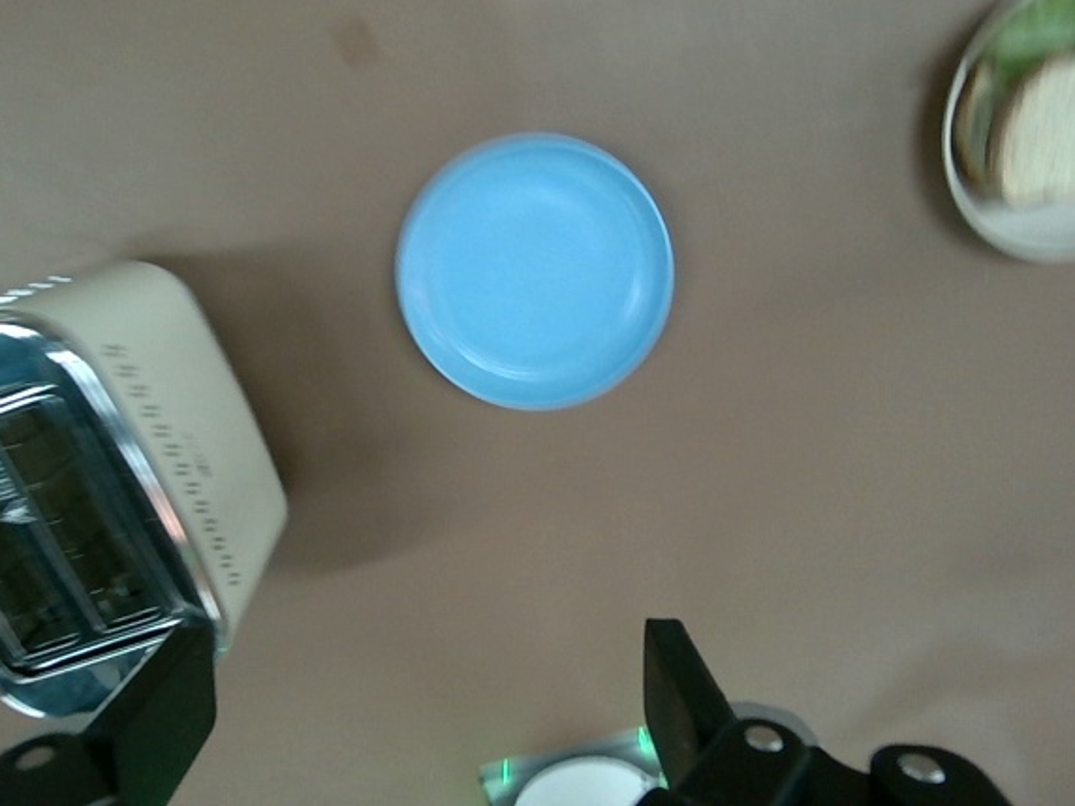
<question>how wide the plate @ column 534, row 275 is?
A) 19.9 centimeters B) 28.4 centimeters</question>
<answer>A</answer>
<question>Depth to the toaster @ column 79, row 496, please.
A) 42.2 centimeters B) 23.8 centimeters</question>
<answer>A</answer>
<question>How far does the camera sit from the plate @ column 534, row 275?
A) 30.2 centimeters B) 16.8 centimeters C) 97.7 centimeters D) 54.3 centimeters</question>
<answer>D</answer>
